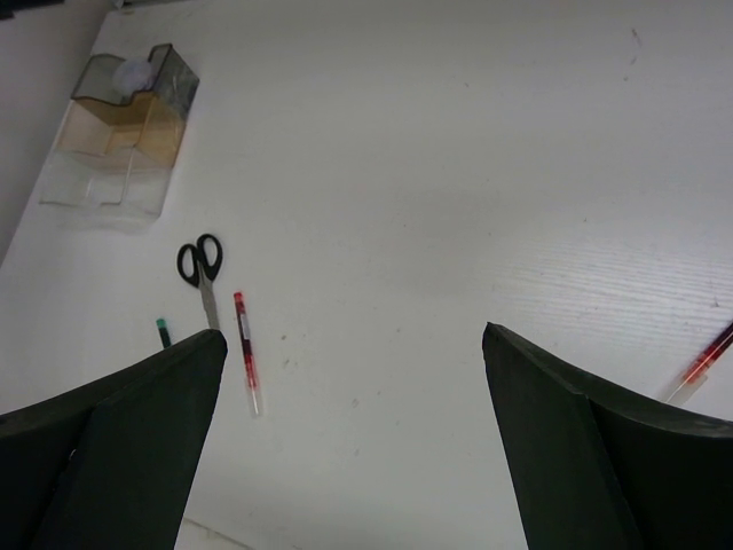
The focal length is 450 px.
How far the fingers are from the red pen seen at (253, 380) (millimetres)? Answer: The red pen seen at (253, 380) is 371 millimetres away.
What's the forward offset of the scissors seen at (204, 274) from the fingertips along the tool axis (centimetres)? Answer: I'd say 27.6 centimetres.
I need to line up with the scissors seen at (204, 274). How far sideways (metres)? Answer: 0.192 metres left to line up with the scissors seen at (204, 274).
